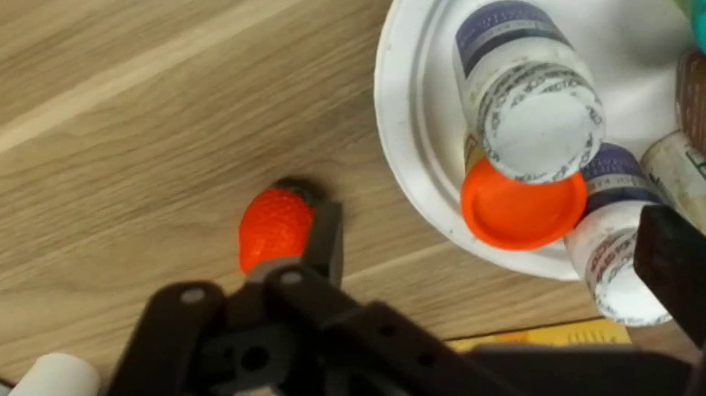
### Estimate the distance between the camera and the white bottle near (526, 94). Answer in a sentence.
The camera is 16.9 cm from the white bottle near (526, 94).

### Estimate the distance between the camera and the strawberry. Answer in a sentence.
The camera is 26.2 cm from the strawberry.

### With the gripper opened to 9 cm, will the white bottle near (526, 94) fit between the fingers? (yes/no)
Yes.

